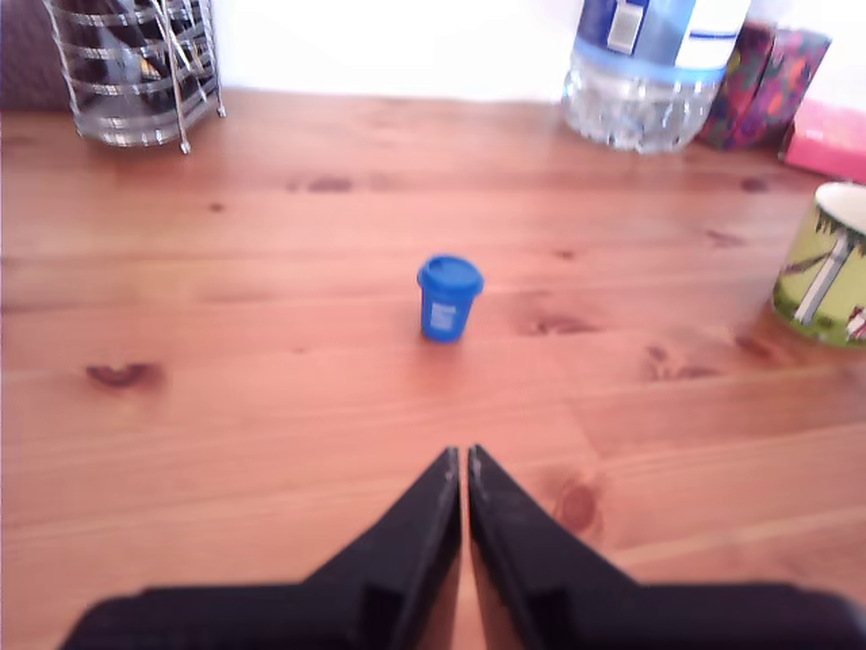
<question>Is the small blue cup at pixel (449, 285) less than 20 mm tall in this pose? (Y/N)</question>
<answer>N</answer>
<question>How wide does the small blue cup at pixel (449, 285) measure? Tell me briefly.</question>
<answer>About 27 mm, judging by the image.</answer>
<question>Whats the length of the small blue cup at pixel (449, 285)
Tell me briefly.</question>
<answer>It comes to about 48 mm.</answer>
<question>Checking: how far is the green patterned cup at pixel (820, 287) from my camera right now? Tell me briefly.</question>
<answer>Maybe 380 mm.</answer>
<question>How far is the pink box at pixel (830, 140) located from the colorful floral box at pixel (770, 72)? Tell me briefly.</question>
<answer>Looks like 94 mm.</answer>
